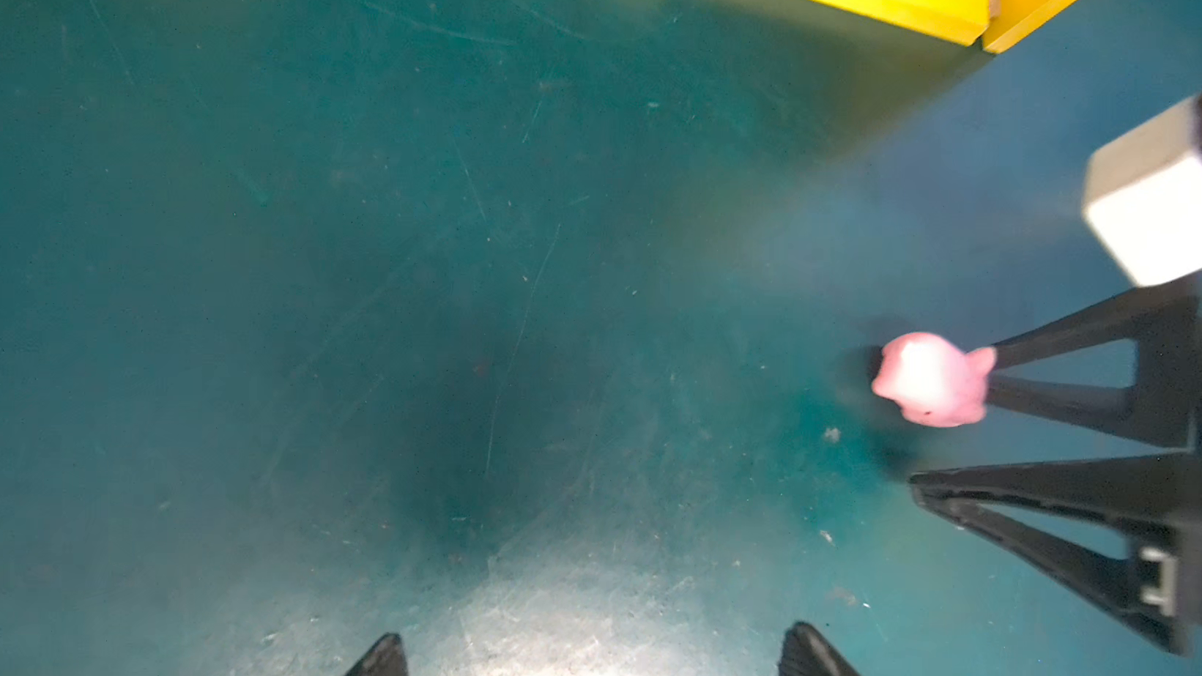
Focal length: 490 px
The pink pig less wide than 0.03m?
No.
